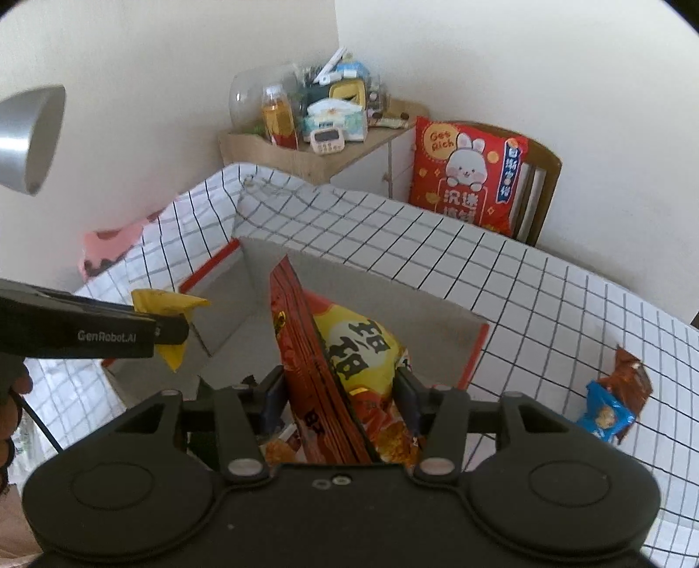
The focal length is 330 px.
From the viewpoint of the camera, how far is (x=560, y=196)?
0.868 meters

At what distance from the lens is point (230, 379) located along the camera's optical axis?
1.126 feet

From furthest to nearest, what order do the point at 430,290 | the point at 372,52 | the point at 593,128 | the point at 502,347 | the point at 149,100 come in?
the point at 372,52
the point at 593,128
the point at 149,100
the point at 430,290
the point at 502,347

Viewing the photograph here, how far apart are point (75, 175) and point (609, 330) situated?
965 millimetres

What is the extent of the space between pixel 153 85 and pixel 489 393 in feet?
2.734

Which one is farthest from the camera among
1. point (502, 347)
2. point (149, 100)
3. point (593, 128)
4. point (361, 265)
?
point (593, 128)

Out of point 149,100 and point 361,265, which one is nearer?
point 361,265

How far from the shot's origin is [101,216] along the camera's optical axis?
1.789 feet

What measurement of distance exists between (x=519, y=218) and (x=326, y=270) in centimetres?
89.0

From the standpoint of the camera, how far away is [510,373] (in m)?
0.318

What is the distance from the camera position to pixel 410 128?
2.860ft

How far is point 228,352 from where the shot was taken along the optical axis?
0.369 metres

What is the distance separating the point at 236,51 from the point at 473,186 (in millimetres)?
778

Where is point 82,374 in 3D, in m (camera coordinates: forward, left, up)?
(0.341, 0.368, -0.107)

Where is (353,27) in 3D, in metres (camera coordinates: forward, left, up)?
(0.852, -0.034, 0.959)

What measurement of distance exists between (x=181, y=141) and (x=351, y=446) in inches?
31.33

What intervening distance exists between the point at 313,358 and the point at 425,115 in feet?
3.549

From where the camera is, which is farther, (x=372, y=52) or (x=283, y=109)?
(x=372, y=52)

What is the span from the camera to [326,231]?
0.528 meters

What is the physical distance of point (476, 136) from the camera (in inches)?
32.38

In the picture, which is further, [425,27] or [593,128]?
[425,27]

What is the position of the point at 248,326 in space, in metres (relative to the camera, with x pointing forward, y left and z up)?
(0.393, 0.119, -0.034)

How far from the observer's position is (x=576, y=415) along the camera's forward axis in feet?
0.881
